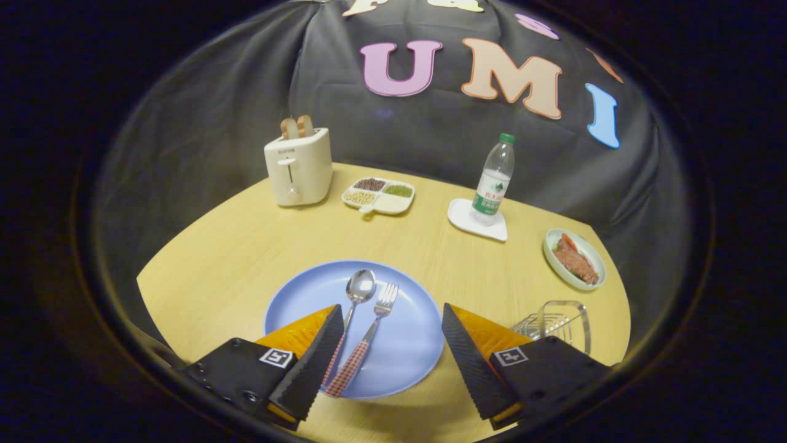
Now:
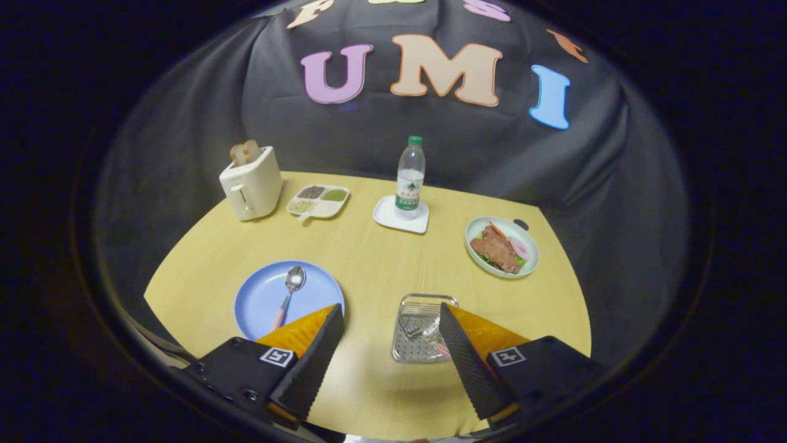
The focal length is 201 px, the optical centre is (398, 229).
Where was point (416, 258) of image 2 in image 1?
[503, 268]
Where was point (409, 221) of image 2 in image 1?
[487, 227]
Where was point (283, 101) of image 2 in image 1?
[340, 88]
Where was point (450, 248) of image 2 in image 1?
[530, 259]
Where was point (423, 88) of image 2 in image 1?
[493, 93]
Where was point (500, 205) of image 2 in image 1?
[561, 221]
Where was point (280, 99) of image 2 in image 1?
[335, 86]
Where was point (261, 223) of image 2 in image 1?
[306, 211]
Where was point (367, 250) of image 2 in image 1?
[449, 255]
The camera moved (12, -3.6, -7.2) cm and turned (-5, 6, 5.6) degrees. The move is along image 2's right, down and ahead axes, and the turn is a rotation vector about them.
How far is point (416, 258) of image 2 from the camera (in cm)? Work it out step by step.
In image 1: (503, 268)
Lens distortion: too large to triangulate
Depth ≈ 41.4 cm
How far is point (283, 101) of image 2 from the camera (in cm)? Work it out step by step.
In image 1: (340, 88)
Lens distortion: too large to triangulate
Depth ≈ 51.7 cm
